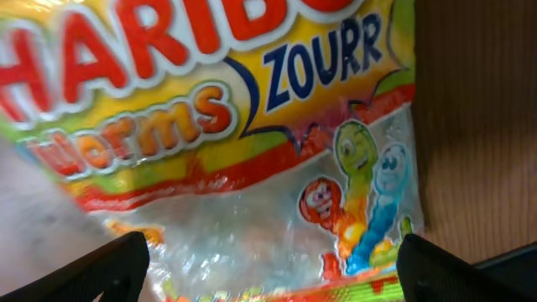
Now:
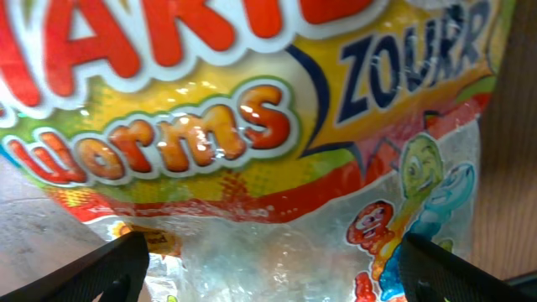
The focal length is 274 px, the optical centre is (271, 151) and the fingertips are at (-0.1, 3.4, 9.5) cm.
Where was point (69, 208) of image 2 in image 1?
[74, 198]
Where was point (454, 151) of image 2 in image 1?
[385, 133]
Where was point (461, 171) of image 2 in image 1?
[396, 152]
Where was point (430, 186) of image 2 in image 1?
[368, 165]
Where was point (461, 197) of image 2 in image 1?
[405, 177]
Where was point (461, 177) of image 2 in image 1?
[401, 158]
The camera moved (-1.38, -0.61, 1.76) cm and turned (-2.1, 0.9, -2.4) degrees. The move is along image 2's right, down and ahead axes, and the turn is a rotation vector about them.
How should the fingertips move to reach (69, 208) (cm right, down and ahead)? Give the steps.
Same point in image 1: (74, 198)
Lens distortion: small
Corrected for the turn = (74, 198) rotated by (2.1, -0.9, 2.4) degrees = (67, 180)
Parallax in y = 180 - 208 = -28 px
Pixels from centre = 180 - 151 = 29 px
Depth = (focal length · move down - pixels from centre · move ahead) / parallax = (274 · (-0.61) - 29 · 1.76) / (-28) = (-167.14 - 51.04) / (-28) = -218.18 / (-28) = 7.8 cm
Right of the camera = (x - centre x) · depth / focal length = (69 - 271) · 7.8 / 274 = -5.8 cm
Down from the camera = (y - centre y) · depth / focal length = (208 - 151) · 7.8 / 274 = 1.6 cm
Offset = (right, down, depth) - fingertips = (-5.8, 1.6, 7.8) - (-0.1, 3.4, 9.5) = (-5.7, -1.8, -1.7) cm
Is that point where the fingertips would close? no
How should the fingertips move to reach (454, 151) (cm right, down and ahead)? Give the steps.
Same point in image 1: (385, 133)
Lens distortion: small
Corrected for the turn = (385, 133) rotated by (2.1, -0.9, 2.4) degrees = (381, 128)
Parallax in x = 381 - 454 = -73 px
Pixels from centre = 381 - 271 = 110 px
Depth = (focal length · move right - pixels from centre · move ahead) / parallax = (274 · (-1.38) - 110 · 1.76) / (-73) = (-378.12 - 193.6) / (-73) = -571.72 / (-73) = 7.8 cm
Right of the camera = (x - centre x) · depth / focal length = (454 - 271) · 7.8 / 274 = 5.2 cm
Down from the camera = (y - centre y) · depth / focal length = (151 - 151) · 7.8 / 274 = 0.0 cm
Offset = (right, down, depth) - fingertips = (5.2, 0.0, 7.8) - (-0.1, 3.4, 9.5) = (5.3, -3.4, -1.7) cm
Is that point where the fingertips would close? no
